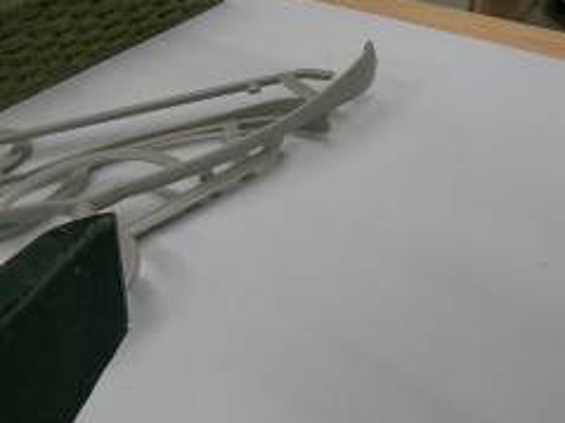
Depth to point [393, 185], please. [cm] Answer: 32 cm
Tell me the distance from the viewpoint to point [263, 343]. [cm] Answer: 25 cm
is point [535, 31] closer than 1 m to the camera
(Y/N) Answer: Y
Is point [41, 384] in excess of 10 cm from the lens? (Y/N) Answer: N
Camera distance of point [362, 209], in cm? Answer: 31 cm
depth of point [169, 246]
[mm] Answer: 301 mm
